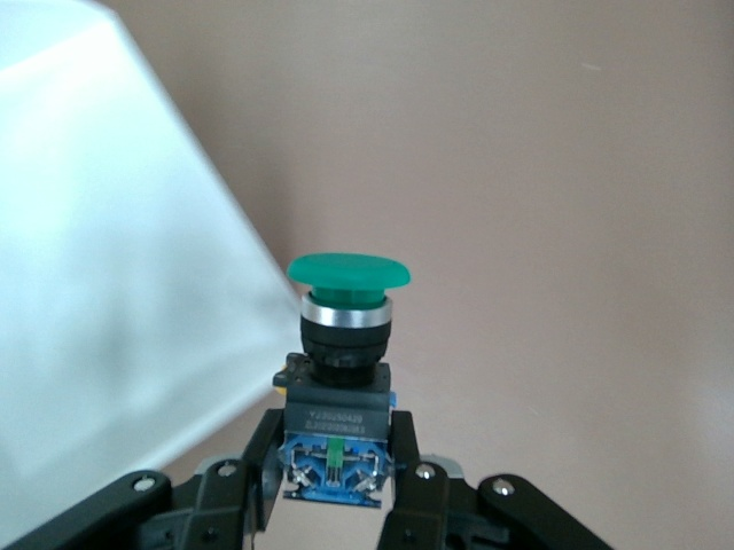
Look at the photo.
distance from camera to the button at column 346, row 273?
Approx. 13.0 cm
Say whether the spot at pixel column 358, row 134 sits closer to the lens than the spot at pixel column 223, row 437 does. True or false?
False
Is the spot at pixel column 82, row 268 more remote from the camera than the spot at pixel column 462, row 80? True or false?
False
